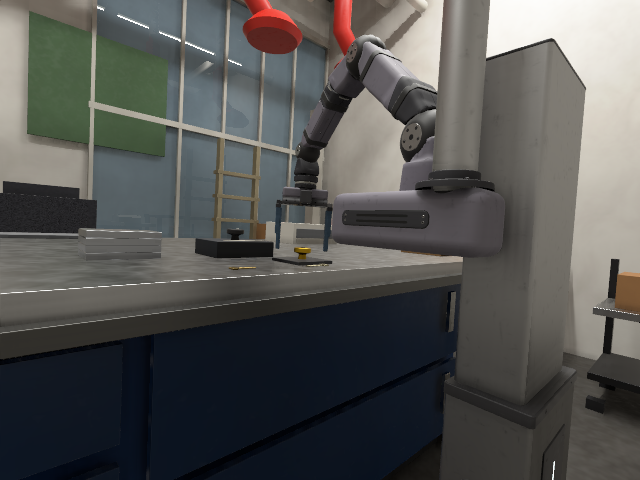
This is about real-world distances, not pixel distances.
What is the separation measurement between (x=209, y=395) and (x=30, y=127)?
3.318 m

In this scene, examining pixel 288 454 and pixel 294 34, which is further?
pixel 294 34

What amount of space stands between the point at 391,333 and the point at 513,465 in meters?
0.733

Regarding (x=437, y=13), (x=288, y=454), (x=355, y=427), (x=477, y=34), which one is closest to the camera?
(x=477, y=34)

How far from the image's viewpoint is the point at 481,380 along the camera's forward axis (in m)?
0.439

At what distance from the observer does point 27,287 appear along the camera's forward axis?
49.0 centimetres

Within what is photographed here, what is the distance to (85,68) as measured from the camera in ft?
10.048

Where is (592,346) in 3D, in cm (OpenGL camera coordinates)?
(221.3, -86.5, -274.7)

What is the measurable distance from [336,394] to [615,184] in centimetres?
296.3

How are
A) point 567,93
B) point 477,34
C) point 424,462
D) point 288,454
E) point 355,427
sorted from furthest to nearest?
point 424,462
point 355,427
point 288,454
point 567,93
point 477,34

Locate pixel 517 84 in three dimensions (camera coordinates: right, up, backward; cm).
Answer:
(24.0, 18.9, -41.2)

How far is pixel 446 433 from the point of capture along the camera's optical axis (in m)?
0.459

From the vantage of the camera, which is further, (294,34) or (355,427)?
(294,34)

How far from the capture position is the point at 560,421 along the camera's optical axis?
1.568 ft

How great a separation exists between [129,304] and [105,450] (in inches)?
11.94

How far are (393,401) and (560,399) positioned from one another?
77.7cm

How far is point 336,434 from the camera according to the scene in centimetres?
97.7

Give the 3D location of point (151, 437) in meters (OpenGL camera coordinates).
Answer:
(-0.313, -0.367, -0.629)

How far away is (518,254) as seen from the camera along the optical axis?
1.341 feet

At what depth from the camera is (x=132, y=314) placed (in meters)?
0.539

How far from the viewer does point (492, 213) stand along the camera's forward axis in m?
0.377

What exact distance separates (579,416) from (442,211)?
7.141 feet

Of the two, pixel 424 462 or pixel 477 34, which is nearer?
pixel 477 34
